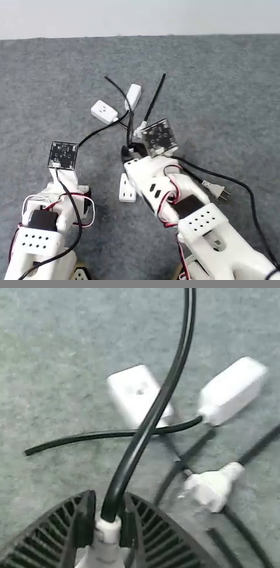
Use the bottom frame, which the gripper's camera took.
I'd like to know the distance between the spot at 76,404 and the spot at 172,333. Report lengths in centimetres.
13.8
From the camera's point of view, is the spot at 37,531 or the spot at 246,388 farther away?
spot at 246,388
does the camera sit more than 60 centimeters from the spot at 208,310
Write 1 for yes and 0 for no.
0
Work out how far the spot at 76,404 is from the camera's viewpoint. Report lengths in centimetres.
30.9
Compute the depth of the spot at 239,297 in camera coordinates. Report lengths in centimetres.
41.0
